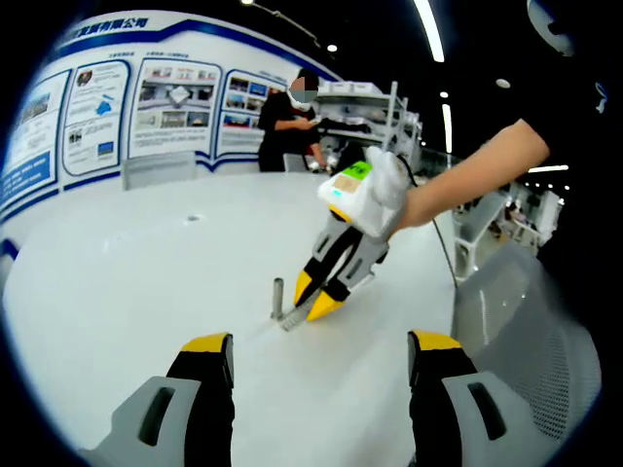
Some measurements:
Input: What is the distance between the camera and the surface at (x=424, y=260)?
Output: roughly 46.4cm
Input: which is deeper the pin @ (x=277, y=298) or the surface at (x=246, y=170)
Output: the surface at (x=246, y=170)
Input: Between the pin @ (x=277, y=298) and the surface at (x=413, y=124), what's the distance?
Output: roughly 353.0cm
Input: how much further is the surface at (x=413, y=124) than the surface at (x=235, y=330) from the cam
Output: roughly 249.7cm
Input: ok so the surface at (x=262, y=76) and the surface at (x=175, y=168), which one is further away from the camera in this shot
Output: the surface at (x=262, y=76)
